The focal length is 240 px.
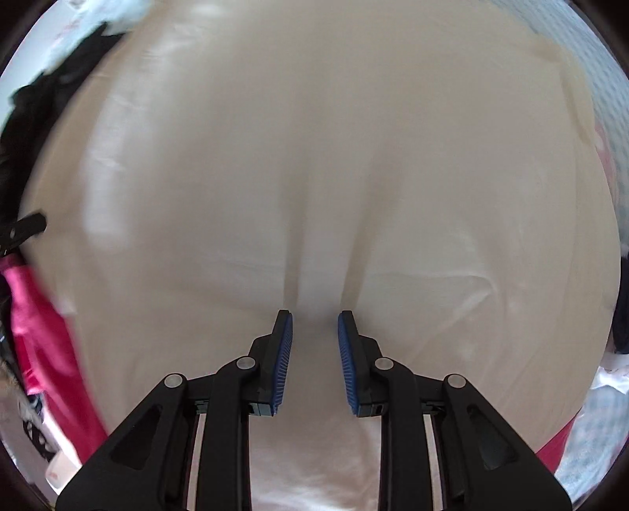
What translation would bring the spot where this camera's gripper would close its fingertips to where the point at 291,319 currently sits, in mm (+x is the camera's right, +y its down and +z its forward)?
(-11, -10, -22)

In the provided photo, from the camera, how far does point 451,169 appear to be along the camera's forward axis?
0.105m

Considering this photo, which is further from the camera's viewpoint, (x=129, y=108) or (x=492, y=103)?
(x=129, y=108)

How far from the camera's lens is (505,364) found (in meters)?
0.100

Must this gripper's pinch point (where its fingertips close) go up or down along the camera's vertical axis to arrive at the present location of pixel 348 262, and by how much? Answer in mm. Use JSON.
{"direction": "up", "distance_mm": 35}

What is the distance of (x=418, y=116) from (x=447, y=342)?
0.119 m

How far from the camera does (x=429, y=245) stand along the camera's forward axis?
106mm

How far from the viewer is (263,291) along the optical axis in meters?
0.112

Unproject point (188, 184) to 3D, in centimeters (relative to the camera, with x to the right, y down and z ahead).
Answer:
(-6.8, -4.1, 11.6)

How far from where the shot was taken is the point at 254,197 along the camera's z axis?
11.3 cm

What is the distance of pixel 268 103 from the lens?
11.3cm

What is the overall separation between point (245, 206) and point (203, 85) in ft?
0.316

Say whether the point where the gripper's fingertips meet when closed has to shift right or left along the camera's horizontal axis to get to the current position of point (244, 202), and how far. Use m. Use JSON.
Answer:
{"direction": "left", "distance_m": 0.035}

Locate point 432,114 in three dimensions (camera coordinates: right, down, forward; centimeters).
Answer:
(6.5, -8.0, 10.5)

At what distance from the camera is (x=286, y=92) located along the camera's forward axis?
112 mm

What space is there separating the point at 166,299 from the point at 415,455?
0.434 ft

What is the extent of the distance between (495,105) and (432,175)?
3.34 inches

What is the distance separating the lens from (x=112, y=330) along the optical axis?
122mm

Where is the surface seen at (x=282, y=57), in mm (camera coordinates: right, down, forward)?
(-20, -127, 113)

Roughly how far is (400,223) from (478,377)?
98 mm

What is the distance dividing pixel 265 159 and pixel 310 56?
3.06 inches

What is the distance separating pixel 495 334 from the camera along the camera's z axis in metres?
0.102

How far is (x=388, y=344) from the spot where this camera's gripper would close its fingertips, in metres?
0.040
